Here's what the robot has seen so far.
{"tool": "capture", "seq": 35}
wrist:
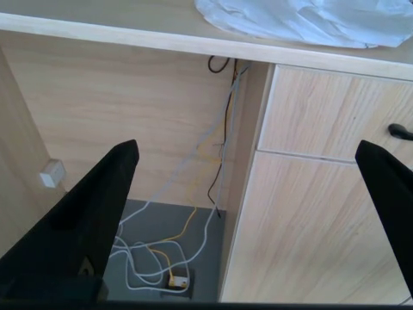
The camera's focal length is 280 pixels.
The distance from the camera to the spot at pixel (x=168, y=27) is 12.6 inches.
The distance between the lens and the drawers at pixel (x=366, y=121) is 13.8 inches.
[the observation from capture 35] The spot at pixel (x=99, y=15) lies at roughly 13.3 inches from the camera.
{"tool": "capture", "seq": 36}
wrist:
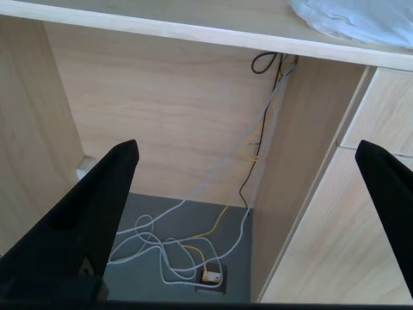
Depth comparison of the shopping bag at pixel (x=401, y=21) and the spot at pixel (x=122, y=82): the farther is the spot at pixel (x=122, y=82).
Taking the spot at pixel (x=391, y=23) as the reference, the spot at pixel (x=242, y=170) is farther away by 32.8 inches.
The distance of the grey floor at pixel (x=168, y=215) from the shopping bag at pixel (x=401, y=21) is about 43.3 inches.
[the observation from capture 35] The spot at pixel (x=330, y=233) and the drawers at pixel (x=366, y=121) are 10.2 inches apart.
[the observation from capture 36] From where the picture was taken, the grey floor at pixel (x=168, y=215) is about 49.5 inches away.
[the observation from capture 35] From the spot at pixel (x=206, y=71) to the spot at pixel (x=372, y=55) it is 24.1 inches.
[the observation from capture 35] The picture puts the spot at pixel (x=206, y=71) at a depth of 34.2 inches.
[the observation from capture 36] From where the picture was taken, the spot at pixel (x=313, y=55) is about 13.0 inches away.
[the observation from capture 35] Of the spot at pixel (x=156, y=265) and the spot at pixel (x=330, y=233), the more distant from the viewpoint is the spot at pixel (x=156, y=265).
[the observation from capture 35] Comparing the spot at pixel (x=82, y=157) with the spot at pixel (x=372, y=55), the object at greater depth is the spot at pixel (x=82, y=157).
